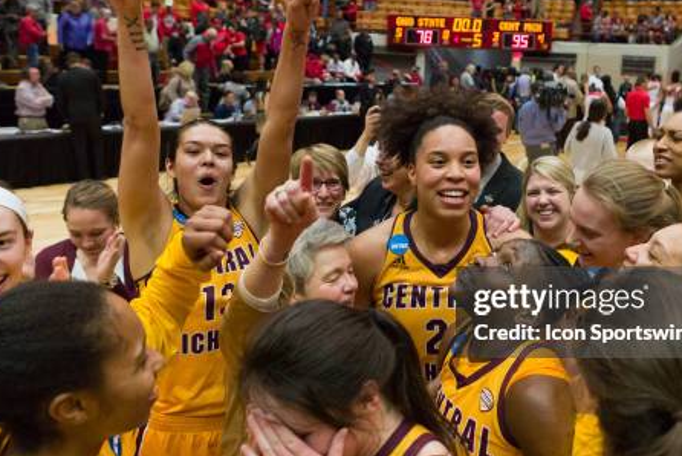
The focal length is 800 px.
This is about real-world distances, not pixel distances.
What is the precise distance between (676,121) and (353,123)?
38.6ft

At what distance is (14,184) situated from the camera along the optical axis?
9.85 metres

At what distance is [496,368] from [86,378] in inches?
38.9

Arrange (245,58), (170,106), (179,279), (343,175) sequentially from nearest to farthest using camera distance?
(179,279), (343,175), (170,106), (245,58)

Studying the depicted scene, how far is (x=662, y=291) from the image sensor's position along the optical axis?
1487mm

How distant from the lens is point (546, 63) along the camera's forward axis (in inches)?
929

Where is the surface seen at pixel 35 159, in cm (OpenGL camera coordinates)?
(-382, 86, -1011)

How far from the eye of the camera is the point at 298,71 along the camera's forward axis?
3022mm

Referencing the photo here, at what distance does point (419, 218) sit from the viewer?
2921 mm

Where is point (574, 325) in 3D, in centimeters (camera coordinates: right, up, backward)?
(58, -24, -196)

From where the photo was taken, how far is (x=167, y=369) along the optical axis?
108 inches

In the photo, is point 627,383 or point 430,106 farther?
point 430,106

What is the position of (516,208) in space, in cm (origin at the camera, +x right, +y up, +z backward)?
(93, 10, -420)

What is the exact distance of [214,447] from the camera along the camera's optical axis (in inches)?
109

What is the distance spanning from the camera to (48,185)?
33.8 ft

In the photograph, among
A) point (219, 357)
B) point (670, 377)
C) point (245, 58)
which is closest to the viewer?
point (670, 377)

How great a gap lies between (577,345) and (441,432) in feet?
1.13

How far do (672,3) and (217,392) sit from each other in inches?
930

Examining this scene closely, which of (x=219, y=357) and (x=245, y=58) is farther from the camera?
(x=245, y=58)

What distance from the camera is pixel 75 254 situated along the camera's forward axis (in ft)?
11.5

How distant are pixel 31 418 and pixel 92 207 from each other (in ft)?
6.51

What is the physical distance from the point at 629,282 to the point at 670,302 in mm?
195

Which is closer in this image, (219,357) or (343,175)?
(219,357)
